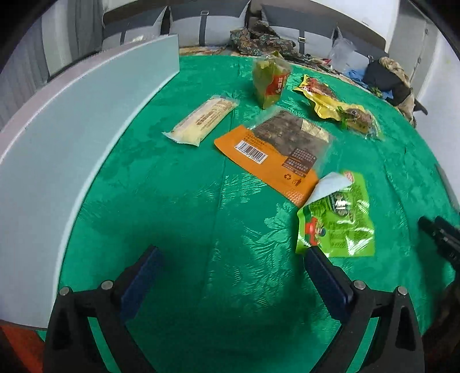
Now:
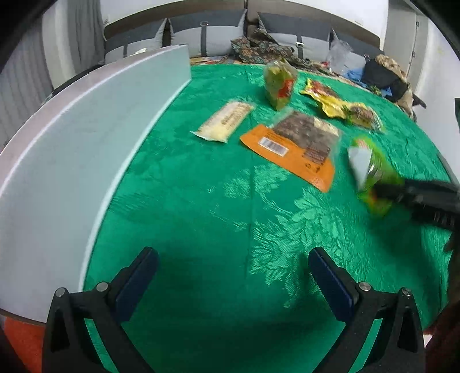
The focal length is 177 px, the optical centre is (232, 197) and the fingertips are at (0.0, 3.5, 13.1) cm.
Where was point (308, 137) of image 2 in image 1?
[292, 142]
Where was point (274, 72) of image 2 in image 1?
[262, 66]
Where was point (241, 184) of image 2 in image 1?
[206, 196]
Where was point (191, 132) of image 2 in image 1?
[163, 133]
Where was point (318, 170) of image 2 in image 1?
[299, 182]
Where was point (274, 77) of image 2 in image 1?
[262, 72]
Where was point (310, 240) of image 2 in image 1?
[276, 267]
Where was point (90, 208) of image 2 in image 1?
[60, 213]
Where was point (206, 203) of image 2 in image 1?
[167, 217]
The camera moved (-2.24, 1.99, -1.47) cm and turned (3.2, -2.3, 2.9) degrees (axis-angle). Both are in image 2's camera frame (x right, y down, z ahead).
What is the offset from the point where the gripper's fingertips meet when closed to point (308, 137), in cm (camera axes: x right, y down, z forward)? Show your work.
In image 1: (292, 142)
Lens distortion: too large to triangulate
Estimated depth ~ 18.9 cm
Right of the camera ~ 9.1 cm
Down from the camera ~ -7.1 cm
Offset = (right, down, depth) - fingertips = (9.1, -7.1, 18.9) - (0.0, 3.5, 13.1) = (9.1, -10.6, 5.8) cm
Is that point where the fingertips would close? no
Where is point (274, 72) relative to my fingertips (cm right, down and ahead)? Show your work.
In image 1: (262, 66)
Lens distortion: too large to triangulate
Estimated depth ~ 20.7 cm
Right of the camera ~ 6.2 cm
Down from the camera ~ -18.4 cm
Offset = (right, down, depth) - fingertips = (6.2, -18.4, 20.7) - (0.0, 3.5, 13.1) = (6.2, -21.9, 7.6) cm
Is that point where the fingertips would close? no
